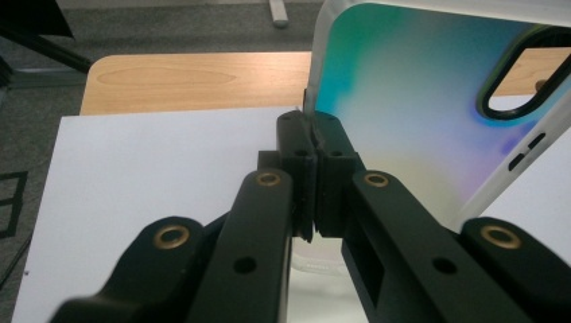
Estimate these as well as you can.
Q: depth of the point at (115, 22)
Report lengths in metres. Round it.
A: In camera coordinates, the point at (115, 22) has a depth of 1.24 m.
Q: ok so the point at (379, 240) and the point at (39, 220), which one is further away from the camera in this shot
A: In terms of distance to the camera, between the point at (379, 240) and the point at (39, 220) the larger belongs to the point at (39, 220).
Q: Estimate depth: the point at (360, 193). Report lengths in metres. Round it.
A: From the lens, the point at (360, 193) is about 0.07 m away.
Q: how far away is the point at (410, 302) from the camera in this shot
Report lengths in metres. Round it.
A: From the viewpoint of this photo, the point at (410, 302) is 0.05 m away.
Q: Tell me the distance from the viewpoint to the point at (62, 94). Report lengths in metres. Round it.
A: From the lens, the point at (62, 94) is about 1.06 m away.
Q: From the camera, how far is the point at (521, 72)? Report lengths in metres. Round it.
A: The distance between the lens and the point at (521, 72) is 0.39 m.
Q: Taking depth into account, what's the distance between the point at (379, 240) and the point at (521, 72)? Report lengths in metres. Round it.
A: Taking depth into account, the point at (379, 240) and the point at (521, 72) are 0.46 m apart.
